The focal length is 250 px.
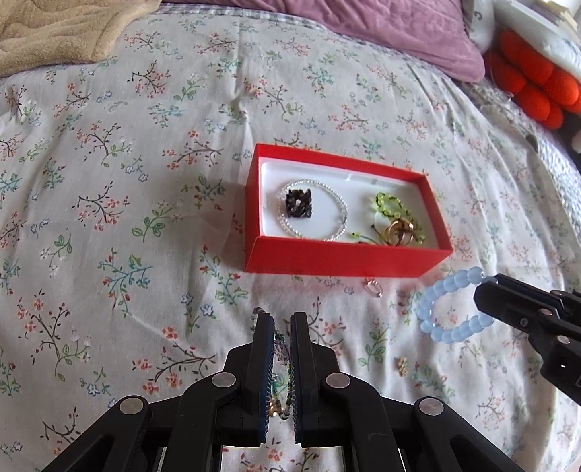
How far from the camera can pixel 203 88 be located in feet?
1.095

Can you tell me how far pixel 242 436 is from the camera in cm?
6.3

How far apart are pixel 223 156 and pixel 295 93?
0.492 ft

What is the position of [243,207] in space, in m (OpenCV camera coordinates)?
(-0.044, -0.027, 0.276)

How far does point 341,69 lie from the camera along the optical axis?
394 mm

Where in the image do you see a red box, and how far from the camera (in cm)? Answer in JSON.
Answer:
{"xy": [338, 258], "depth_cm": 23.1}

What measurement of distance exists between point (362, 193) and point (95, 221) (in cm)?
24.9

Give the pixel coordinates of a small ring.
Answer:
(373, 286)

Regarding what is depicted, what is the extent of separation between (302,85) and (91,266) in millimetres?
336

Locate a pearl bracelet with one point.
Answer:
(336, 208)

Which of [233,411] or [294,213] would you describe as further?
[294,213]

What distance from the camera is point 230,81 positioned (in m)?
0.340

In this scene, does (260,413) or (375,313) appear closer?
(260,413)

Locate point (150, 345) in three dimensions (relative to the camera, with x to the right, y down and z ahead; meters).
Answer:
(-0.101, 0.079, 0.186)

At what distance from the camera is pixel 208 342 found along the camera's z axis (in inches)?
7.88

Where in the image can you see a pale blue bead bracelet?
(446,306)

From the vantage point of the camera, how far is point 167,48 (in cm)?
32.9

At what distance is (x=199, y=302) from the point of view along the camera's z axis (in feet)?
0.689

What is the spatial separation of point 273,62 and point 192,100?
4.94 inches

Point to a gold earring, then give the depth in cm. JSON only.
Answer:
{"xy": [401, 365], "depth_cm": 23.2}

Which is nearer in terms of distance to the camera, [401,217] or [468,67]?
[401,217]

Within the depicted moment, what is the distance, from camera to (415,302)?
26.6 cm
